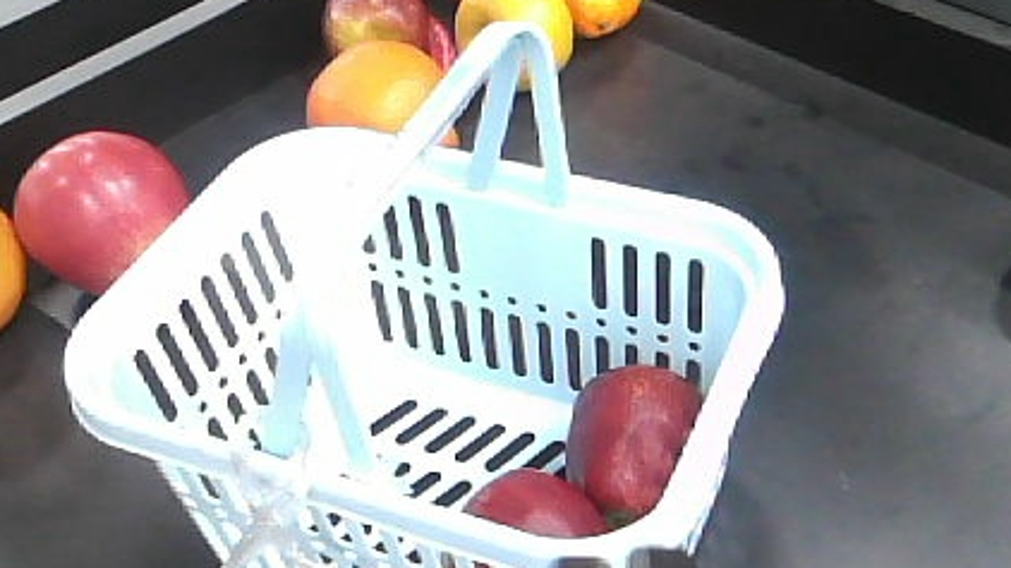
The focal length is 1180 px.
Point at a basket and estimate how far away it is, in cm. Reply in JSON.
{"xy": [365, 327], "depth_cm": 65.1}
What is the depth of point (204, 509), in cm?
49.7
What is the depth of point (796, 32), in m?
0.86
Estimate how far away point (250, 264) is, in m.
0.57
